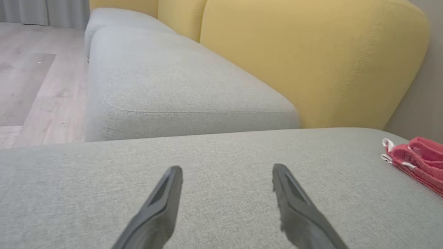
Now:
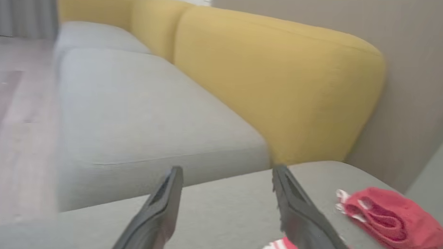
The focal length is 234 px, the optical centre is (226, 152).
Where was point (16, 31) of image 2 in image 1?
[50, 20]
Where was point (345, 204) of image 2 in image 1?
[392, 153]
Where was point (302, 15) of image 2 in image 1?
out of view
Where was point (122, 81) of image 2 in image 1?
[151, 49]
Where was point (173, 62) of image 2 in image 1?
[198, 41]
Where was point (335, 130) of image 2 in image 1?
[373, 96]
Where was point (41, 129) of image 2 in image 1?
[71, 103]
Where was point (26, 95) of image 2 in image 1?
[58, 74]
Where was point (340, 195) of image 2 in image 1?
[386, 144]
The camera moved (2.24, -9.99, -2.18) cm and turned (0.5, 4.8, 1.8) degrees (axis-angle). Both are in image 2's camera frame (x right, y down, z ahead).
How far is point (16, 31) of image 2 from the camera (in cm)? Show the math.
Match in image 1: (50, 20)
Lens distortion: too large to triangulate
Depth ~ 257.5 cm
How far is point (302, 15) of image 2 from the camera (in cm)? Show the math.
Match in image 1: out of view, so can't triangulate
Depth ~ 100.2 cm
